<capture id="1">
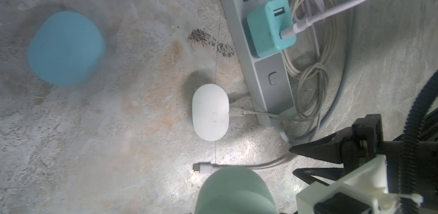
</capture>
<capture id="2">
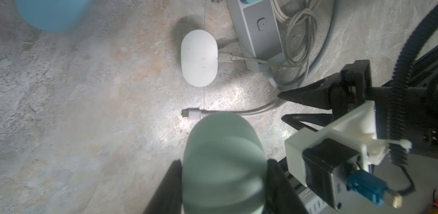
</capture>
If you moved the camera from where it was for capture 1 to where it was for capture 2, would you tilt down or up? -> Down
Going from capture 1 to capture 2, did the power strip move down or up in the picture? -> Up
